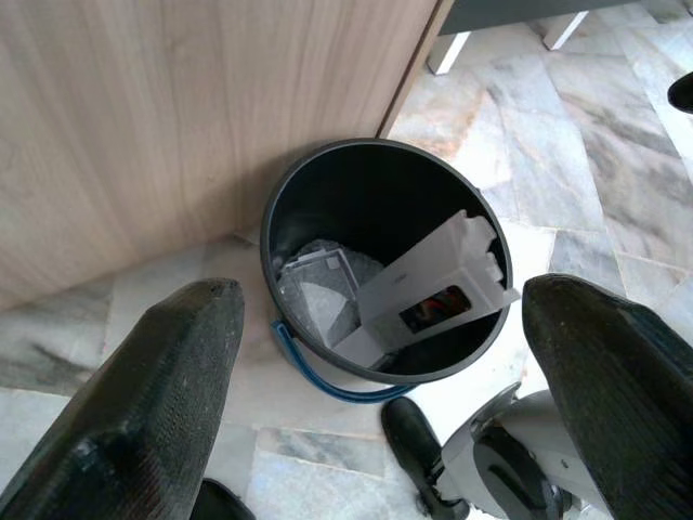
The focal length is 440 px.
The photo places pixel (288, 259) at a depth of 693 millimeters.
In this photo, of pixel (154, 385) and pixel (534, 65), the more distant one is pixel (534, 65).
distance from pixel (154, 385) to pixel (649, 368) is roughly 71 millimeters
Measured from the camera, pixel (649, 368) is 64 millimeters away.
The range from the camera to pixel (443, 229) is 551 millimeters.
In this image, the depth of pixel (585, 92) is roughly 1150 millimeters.
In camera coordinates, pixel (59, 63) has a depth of 290 millimeters.
